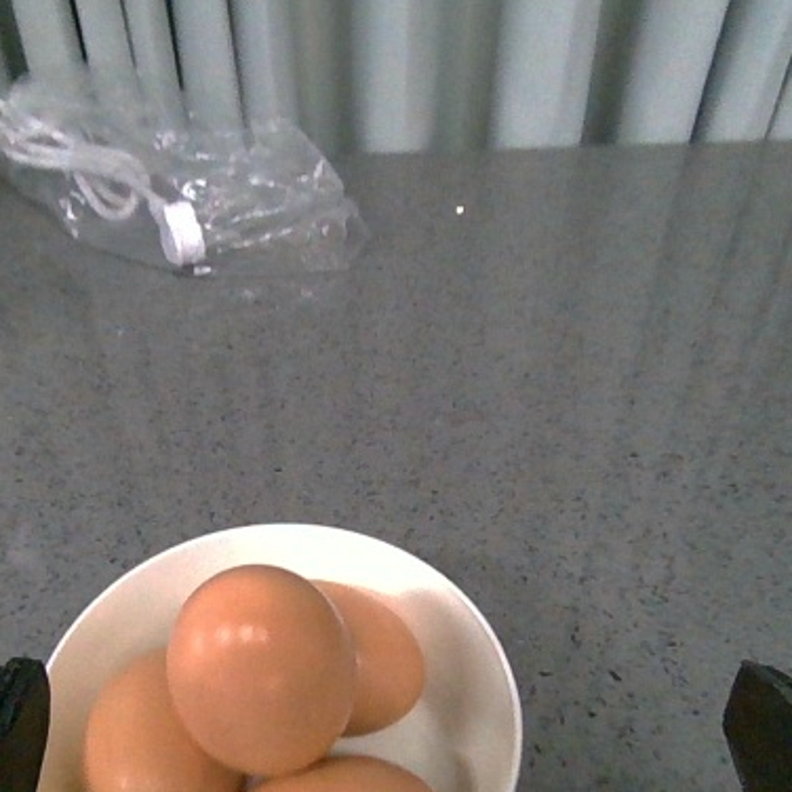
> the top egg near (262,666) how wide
1.6 inches
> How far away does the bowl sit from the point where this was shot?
8.4 inches
